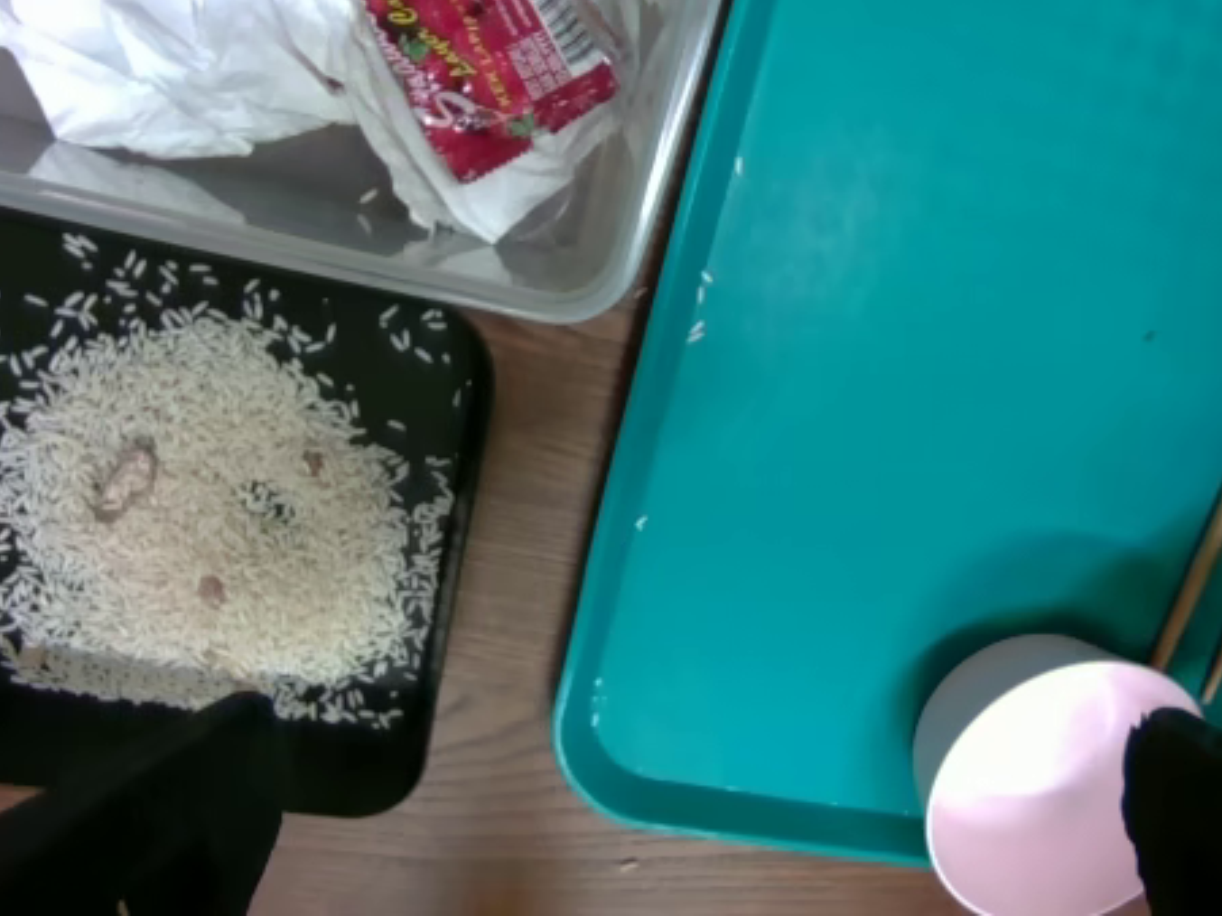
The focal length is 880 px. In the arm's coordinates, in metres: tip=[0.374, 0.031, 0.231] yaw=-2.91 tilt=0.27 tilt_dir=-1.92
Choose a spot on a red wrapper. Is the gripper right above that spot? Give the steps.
Red wrapper: at (494, 36)
Going straight down, the gripper lands at: (608, 379)
Error right in the picture ~ -0.034 m
Error up in the picture ~ 0.110 m
Picture right, in the arm's axes = (cos(yaw), sin(yaw)) = (cos(-2.91), sin(-2.91)) = (-0.973, -0.230)
Picture up, in the arm's axes = (-sin(yaw), cos(yaw)) = (0.230, -0.973)
Move = error right * picture right + error up * picture up = -0.034 * (-0.973, -0.230) + 0.110 * (0.230, -0.973) = (0.058, -0.099) m
Target = tip + move = (0.374, 0.031) + (0.058, -0.099) = (0.432, -0.068) m
Distance to move = sqrt(0.058**2 + (-0.099)**2) = 0.115 m
Lined up (within 0.02 m)? 0.115 >= 0.02, so no
